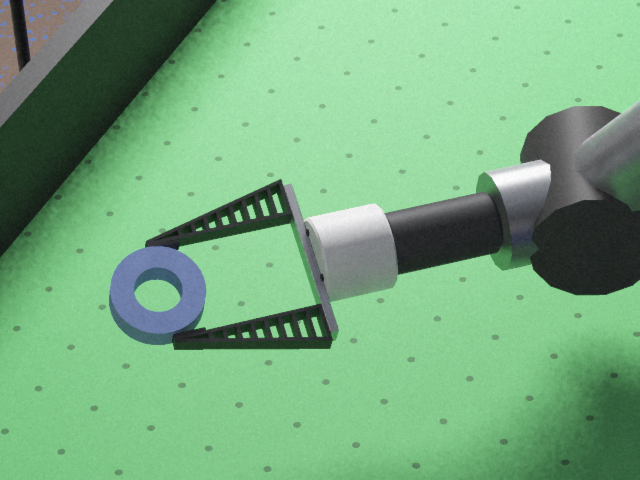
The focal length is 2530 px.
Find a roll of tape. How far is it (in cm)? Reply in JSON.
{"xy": [163, 269], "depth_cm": 166.5}
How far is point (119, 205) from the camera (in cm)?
190.8
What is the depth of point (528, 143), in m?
1.747
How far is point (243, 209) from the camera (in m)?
1.693
